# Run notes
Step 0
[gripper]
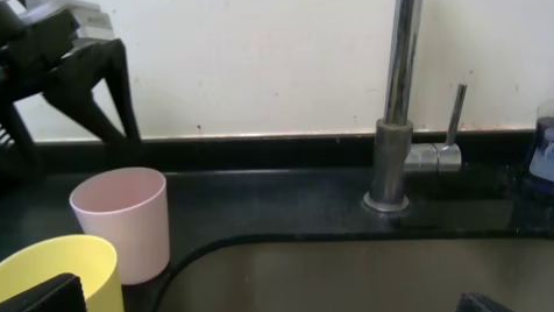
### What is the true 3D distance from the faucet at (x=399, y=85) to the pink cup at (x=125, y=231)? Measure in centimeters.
Around 27.9 centimeters.

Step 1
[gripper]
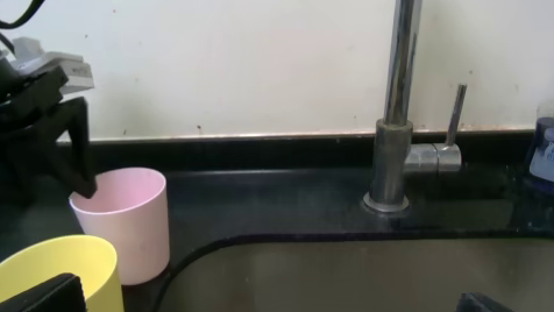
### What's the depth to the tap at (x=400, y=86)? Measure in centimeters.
Around 37.2 centimeters.

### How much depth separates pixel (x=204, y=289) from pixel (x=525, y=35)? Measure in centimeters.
Around 10.0 centimeters.

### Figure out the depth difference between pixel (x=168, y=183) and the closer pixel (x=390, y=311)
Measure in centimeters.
Around 13.2 centimeters.

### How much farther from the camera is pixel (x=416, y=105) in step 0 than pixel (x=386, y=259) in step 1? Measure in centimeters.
12.4 centimeters.

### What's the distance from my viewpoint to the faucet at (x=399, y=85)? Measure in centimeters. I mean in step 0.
Around 37.1 centimeters.

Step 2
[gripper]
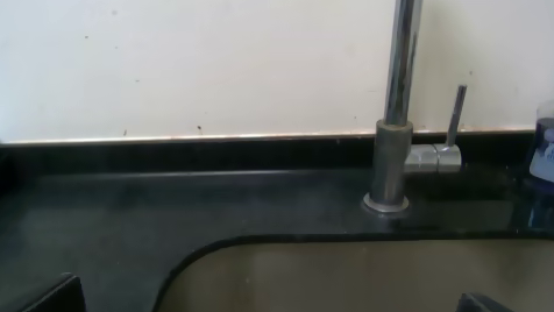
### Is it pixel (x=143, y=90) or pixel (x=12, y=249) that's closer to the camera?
Pixel (x=12, y=249).

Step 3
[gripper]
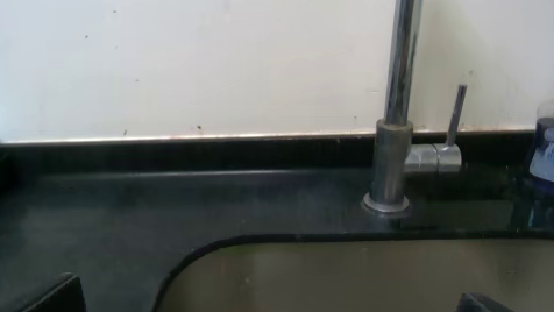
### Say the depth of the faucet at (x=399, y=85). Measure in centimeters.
Around 37.1 centimeters.

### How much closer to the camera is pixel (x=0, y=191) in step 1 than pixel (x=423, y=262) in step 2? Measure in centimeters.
8.2 centimeters.

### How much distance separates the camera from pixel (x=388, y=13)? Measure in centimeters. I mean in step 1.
Around 43.8 centimeters.

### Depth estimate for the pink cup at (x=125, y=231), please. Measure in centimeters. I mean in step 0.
Around 28.8 centimeters.

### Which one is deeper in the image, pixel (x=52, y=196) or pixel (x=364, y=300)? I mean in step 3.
Pixel (x=52, y=196).

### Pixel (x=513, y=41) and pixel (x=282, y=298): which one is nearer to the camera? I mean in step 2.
Pixel (x=282, y=298).

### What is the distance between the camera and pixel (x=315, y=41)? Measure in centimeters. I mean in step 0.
Around 45.1 centimeters.

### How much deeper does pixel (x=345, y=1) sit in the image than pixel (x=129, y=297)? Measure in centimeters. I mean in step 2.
Around 13.0 centimeters.

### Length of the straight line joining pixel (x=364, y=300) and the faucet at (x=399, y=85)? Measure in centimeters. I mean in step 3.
Around 21.0 centimeters.

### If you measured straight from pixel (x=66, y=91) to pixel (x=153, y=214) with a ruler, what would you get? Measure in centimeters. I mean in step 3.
Around 20.5 centimeters.

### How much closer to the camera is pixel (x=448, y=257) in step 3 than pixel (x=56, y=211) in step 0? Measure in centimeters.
6.8 centimeters.

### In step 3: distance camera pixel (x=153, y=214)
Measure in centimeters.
Around 41.6 centimeters.

